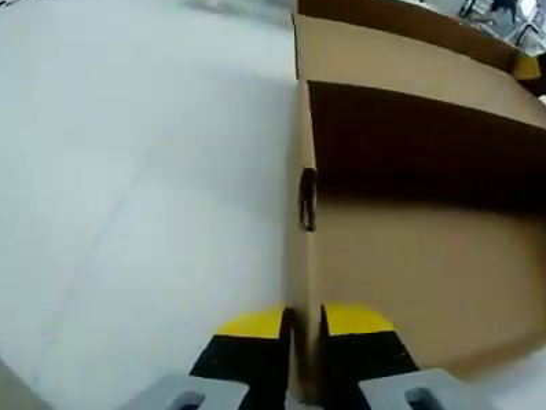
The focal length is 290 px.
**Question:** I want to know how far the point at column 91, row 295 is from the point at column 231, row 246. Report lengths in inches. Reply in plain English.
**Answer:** Approximately 4.0 in.

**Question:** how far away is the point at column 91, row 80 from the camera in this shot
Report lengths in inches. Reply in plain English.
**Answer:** About 10.3 in.

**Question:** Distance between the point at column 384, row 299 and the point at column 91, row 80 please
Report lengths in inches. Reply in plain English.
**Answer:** 13.8 in

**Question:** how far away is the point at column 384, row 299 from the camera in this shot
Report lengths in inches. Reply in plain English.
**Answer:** Looks like 6.6 in.

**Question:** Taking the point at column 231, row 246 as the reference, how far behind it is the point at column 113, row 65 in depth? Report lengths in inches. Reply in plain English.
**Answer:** 3.5 in, approximately.

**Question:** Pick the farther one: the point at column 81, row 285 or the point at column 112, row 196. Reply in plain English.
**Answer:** Probably the point at column 112, row 196.

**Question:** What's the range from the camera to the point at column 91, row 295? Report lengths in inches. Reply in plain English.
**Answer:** That's 6.1 in.

